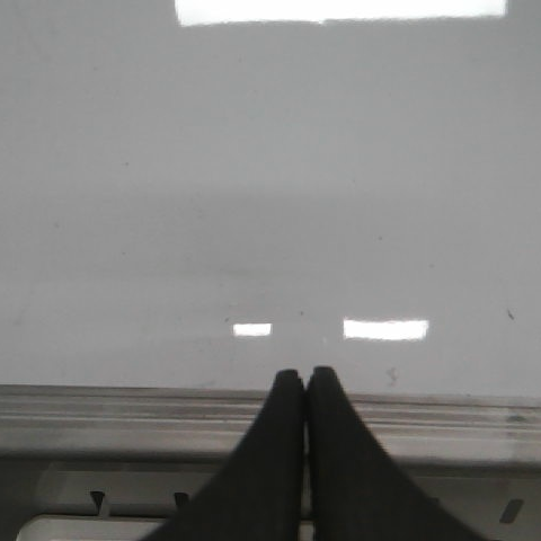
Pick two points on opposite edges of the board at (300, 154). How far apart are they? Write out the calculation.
Actual size ≈ 10.6 cm
Edge pixels: (300, 25), (300, 371)
Size in the image = 371 - 25 = 346 px
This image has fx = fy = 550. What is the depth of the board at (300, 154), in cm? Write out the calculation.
Depth = focal length · actual size / size in the image = 550 · 10.6 / 346 = 16.8 cm
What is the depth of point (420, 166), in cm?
16.9
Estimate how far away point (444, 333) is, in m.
0.167
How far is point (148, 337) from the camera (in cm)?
16.6
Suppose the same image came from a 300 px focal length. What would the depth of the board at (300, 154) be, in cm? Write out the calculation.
Depth = focal length · actual size / size in the image = 300 · 10.6 / 346 = 9.2 cm
